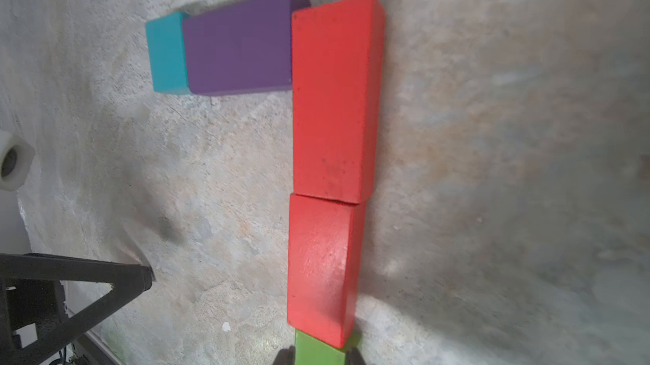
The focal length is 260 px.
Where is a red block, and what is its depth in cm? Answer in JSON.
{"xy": [337, 31], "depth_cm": 8.5}
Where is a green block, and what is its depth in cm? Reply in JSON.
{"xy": [319, 360], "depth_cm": 12.1}
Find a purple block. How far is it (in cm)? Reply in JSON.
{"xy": [236, 39], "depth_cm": 10.6}
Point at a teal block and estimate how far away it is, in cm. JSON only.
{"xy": [169, 63], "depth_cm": 12.9}
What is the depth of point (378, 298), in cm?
11.7
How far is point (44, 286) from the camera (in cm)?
15.4
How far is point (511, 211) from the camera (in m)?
0.086
